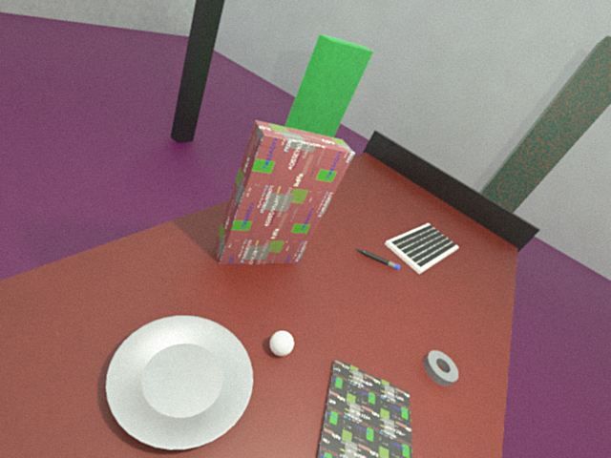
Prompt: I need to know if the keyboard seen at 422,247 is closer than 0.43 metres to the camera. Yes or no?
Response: No

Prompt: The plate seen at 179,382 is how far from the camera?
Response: 0.491 metres

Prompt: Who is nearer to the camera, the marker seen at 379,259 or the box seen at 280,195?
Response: The box

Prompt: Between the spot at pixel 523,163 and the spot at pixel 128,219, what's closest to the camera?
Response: The spot at pixel 128,219

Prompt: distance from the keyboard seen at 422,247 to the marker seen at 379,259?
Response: 0.211 metres

